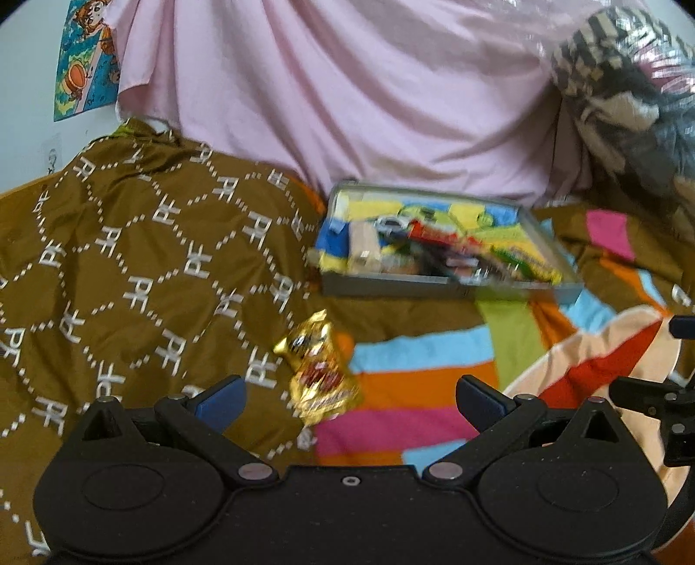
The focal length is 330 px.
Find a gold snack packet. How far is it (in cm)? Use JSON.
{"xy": [319, 369], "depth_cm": 29.0}
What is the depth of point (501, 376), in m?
0.320
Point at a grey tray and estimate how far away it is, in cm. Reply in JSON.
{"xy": [390, 288], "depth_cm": 36.3}
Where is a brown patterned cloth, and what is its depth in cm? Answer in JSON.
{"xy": [130, 260], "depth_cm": 25.9}
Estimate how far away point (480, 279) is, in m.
0.349
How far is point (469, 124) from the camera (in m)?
0.498
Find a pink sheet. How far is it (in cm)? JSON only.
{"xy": [347, 96], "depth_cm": 46.8}
